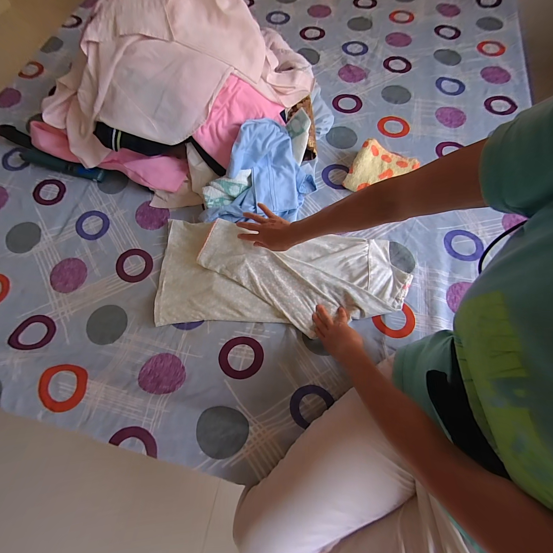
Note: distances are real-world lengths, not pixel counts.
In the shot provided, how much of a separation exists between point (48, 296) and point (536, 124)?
2.857 ft

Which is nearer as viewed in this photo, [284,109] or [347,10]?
[284,109]

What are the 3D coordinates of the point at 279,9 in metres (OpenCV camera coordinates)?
(0.011, -1.059, 0.974)

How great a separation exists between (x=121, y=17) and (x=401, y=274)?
79.6cm

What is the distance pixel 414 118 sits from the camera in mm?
770

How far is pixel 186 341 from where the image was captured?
55.9 centimetres

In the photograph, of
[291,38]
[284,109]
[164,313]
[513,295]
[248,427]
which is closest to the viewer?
[513,295]

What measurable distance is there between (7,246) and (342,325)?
0.868m

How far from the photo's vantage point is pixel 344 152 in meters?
0.734

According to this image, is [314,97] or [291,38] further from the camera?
[291,38]

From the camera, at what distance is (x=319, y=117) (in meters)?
0.712

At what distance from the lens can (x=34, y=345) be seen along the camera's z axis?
545mm

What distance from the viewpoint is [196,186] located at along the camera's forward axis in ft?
2.206

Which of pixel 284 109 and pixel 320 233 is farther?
pixel 284 109

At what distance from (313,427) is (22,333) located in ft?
2.186

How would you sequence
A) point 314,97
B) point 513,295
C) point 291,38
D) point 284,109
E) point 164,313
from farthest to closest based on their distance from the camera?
point 291,38 > point 314,97 > point 284,109 > point 164,313 > point 513,295

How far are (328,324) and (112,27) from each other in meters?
0.748

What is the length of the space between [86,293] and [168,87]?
51.1 cm

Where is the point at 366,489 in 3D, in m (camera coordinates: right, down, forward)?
(0.131, 0.313, 0.360)

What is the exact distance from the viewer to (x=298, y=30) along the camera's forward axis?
0.928 metres

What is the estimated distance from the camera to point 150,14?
1.570 ft

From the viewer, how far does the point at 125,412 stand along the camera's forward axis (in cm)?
46.9

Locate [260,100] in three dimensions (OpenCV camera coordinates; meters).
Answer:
(-0.041, -0.438, 0.610)
